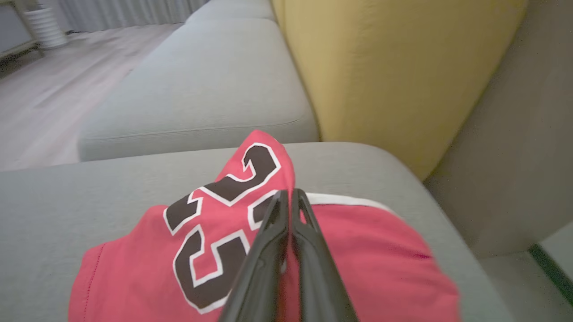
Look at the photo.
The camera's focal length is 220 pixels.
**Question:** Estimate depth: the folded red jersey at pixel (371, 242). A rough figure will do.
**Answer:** It's about 19 centimeters away.

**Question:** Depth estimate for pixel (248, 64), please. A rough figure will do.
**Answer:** I'd estimate 65 centimeters.

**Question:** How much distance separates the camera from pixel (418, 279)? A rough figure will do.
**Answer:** It's roughly 17 centimeters from the lens.

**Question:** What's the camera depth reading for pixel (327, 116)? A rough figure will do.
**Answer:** Approximately 50 centimeters.

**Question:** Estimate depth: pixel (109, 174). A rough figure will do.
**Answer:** Around 31 centimeters.

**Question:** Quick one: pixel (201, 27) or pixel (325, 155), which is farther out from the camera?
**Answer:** Pixel (201, 27) is further away.

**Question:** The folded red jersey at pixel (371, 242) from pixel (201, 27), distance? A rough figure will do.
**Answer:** My estimate is 121 centimeters.

